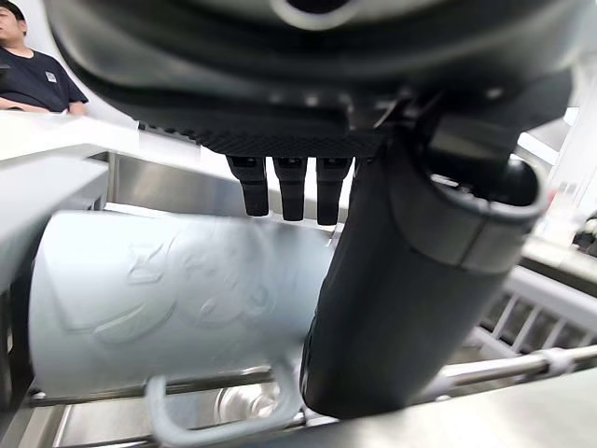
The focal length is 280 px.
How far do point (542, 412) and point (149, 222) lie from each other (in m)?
0.154

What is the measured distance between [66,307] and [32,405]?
0.059 metres

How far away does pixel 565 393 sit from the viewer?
0.111m

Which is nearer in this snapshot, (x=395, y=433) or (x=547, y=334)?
(x=395, y=433)

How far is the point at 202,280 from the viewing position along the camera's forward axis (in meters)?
0.095

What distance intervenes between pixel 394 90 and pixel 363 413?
87 mm

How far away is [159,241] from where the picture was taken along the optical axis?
96 millimetres

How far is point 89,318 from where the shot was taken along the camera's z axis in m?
0.077

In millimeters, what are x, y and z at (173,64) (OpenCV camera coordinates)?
(-23, -28, 46)

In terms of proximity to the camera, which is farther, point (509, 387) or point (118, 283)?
point (509, 387)

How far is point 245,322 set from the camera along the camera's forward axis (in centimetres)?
9.7

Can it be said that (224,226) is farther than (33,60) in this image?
No

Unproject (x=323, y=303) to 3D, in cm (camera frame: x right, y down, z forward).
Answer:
(0.3, 1.9, 7.9)

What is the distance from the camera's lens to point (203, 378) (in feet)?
0.317

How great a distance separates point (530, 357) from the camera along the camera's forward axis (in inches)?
5.82

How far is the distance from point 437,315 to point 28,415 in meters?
0.143

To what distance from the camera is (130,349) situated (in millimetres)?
81

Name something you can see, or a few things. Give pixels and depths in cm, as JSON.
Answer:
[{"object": "pale cup", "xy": [178, 307], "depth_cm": 9.0}]
